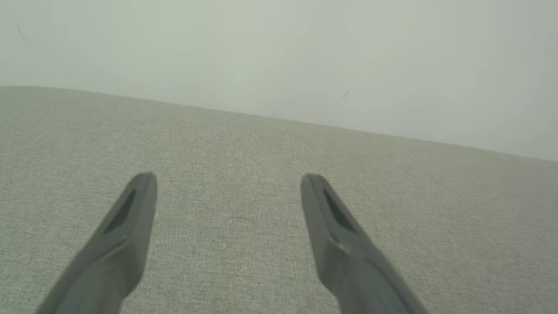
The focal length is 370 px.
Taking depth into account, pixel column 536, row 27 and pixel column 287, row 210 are 637 mm apart.
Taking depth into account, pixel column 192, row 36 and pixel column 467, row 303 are 529 mm apart.
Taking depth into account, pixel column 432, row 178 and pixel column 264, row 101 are 351 mm apart.
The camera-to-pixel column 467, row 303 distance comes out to 270 mm.
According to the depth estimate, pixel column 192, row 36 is 604 mm from the camera.
